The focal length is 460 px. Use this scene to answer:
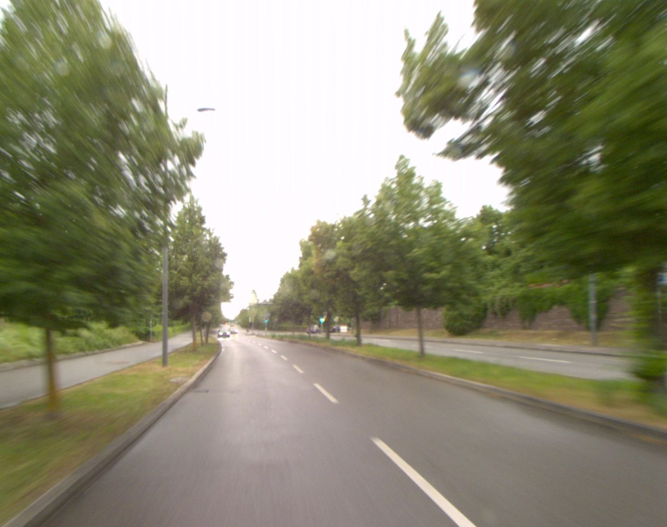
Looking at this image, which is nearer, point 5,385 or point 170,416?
point 170,416

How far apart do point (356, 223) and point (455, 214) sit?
10.9 feet

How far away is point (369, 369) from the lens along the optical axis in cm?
1615

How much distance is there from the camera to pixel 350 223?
680 inches

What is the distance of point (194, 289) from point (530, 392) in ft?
61.0

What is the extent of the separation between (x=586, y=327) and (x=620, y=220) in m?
26.5

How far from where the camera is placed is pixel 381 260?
55.0 ft

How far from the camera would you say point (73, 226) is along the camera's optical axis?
5.20 meters

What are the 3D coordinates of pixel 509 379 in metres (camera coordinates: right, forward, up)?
(4.33, 12.23, -2.99)

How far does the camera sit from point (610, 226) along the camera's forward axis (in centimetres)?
749

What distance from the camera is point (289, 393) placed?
1089 centimetres

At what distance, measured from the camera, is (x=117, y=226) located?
5.91 metres

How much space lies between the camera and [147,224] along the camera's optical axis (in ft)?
23.5

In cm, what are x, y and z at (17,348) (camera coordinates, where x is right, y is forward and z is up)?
(-1141, 1495, -294)

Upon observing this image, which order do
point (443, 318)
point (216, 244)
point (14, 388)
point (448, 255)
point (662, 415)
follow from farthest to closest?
point (443, 318), point (216, 244), point (448, 255), point (14, 388), point (662, 415)

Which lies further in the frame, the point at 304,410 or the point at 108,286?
the point at 304,410

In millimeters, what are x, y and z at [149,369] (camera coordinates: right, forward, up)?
(-6591, 15349, -3717)

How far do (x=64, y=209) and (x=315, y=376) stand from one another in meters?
10.7

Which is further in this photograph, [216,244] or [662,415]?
[216,244]

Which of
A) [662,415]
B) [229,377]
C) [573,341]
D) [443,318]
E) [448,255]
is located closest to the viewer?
[662,415]

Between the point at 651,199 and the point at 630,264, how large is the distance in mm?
2104

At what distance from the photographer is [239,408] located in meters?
9.07

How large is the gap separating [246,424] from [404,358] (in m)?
10.8
